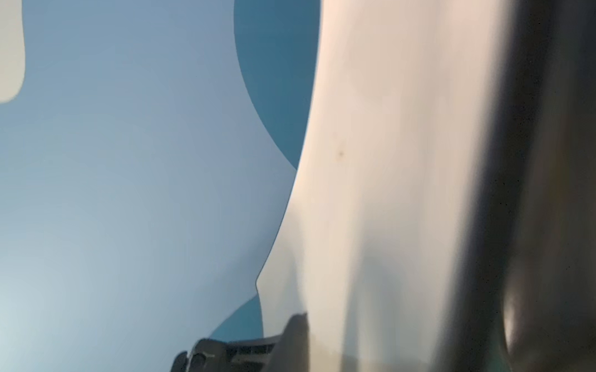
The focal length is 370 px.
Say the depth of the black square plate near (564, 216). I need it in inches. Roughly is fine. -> 5 inches
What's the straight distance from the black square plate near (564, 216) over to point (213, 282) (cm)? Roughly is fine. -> 71 centimeters
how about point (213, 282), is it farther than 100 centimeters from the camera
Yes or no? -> No
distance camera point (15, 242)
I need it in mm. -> 657 millimeters
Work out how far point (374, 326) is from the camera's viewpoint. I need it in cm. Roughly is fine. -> 9 centimeters
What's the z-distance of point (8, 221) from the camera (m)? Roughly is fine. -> 0.65 meters
